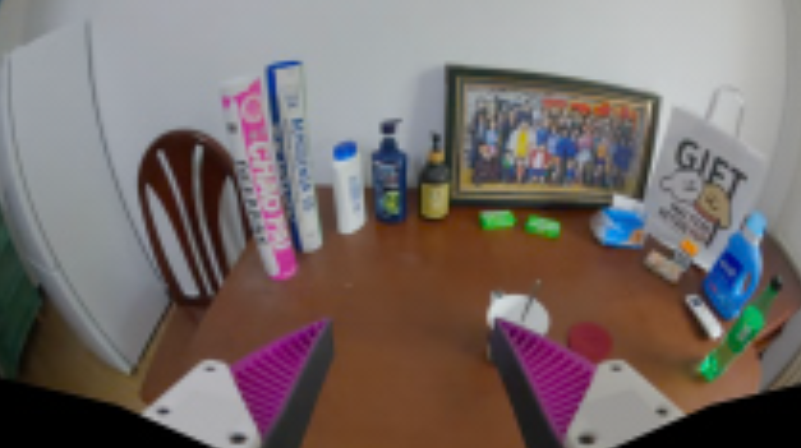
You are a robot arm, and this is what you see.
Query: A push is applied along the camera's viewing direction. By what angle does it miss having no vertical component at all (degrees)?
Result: 36
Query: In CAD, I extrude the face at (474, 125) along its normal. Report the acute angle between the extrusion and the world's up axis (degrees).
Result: 78
